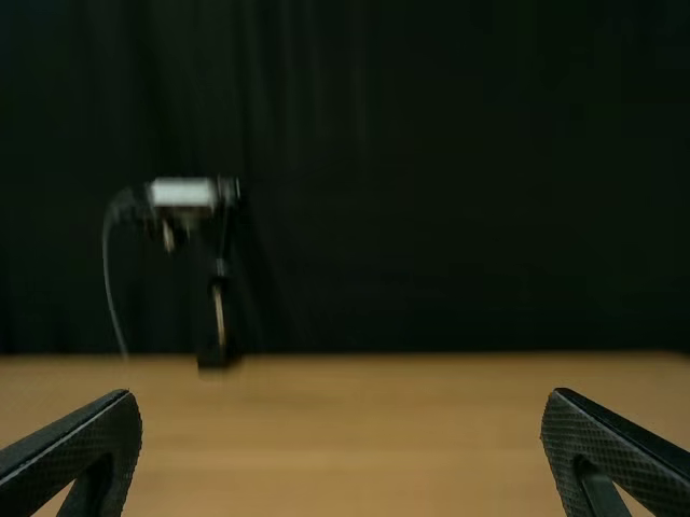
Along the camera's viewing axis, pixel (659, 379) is 55cm out.
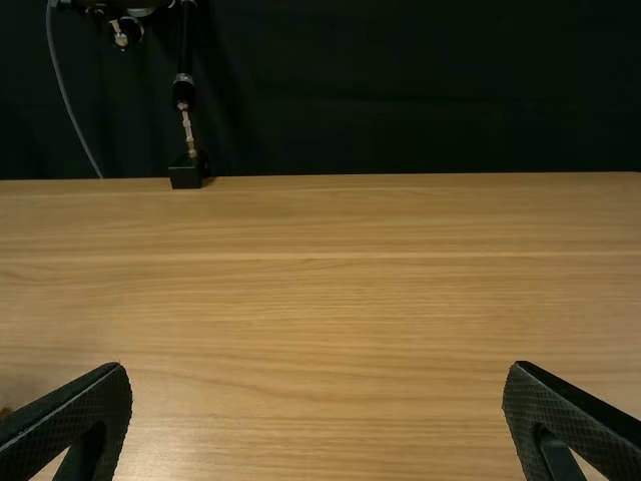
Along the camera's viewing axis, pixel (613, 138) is 64cm out.
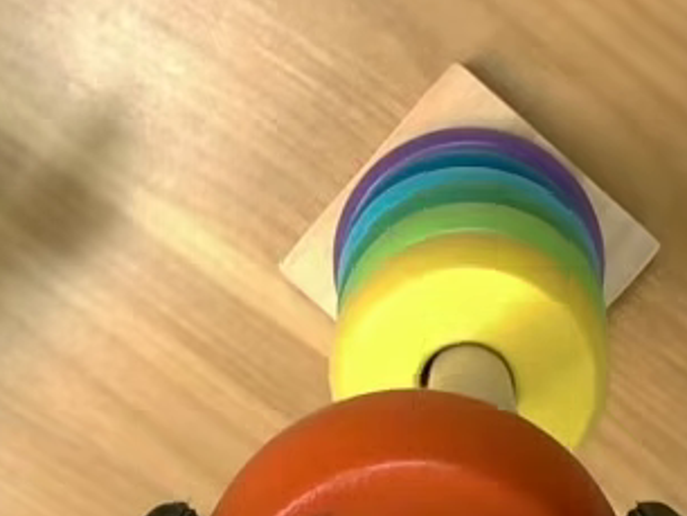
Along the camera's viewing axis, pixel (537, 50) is 27cm out.
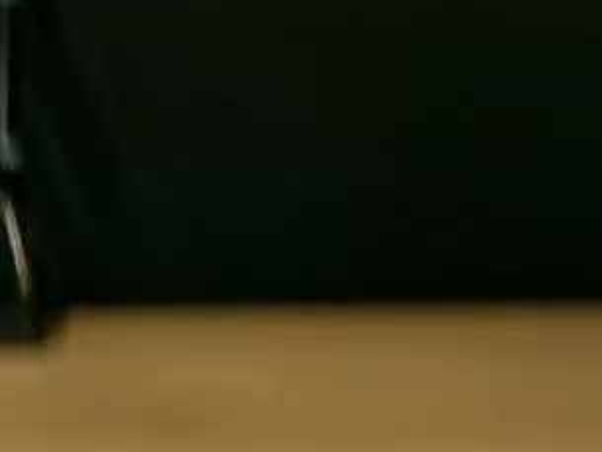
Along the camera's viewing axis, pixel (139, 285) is 75cm out.
